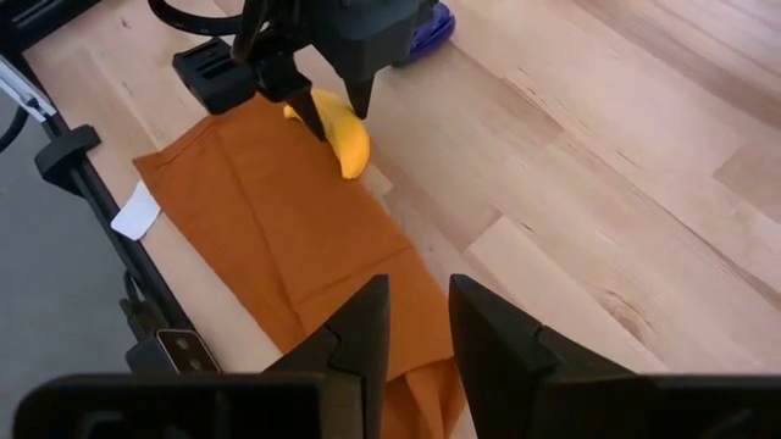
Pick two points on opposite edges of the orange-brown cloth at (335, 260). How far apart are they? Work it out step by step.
Actual size ≈ 13.0 cm
Edges: (260, 324), (387, 217)
Apparent size = sqrt((387 - 260)^2 + (324 - 217)^2) = 166 px
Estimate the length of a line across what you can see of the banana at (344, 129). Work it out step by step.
Actual size ≈ 3.3 cm
Edges: (326, 137), (362, 122)
Apparent size = sqrt((362 - 326)^2 + (137 - 122)^2) = 39 px
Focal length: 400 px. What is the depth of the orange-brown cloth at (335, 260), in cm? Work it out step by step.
Depth = focal length * actual size / apparent size = 400 * 13.0 / 166 = 31.3 cm
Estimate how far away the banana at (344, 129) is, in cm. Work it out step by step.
Depth = focal length * actual size / apparent size = 400 * 3.3 / 39 = 33.8 cm
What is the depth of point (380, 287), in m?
0.096
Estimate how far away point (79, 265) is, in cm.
35.2
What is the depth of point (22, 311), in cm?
34.6
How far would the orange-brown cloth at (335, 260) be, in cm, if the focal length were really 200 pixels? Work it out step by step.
Depth = focal length * actual size / apparent size = 200 * 13.0 / 166 = 15.7 cm
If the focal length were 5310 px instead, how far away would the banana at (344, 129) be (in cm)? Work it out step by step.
Depth = focal length * actual size / apparent size = 5310 * 3.3 / 39 = 449.3 cm
